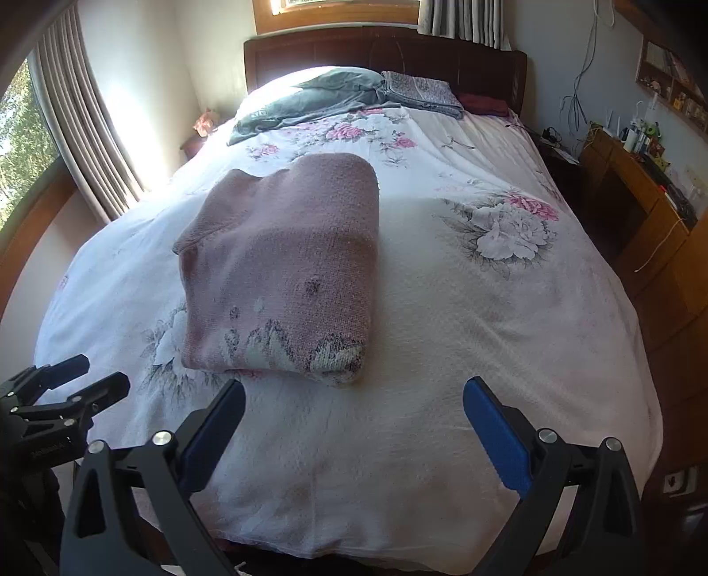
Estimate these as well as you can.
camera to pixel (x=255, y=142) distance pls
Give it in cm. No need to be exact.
The camera is 93 centimetres from pixel (x=255, y=142).
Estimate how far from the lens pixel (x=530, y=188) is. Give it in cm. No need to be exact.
Looks like 76 centimetres.
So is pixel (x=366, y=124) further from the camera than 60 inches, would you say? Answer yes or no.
No.
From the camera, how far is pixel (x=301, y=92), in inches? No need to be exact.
39 inches.
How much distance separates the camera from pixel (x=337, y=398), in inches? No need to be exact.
Roughly 8 inches from the viewpoint.
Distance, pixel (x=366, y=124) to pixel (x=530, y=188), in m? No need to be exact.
Estimated: 0.68 metres.
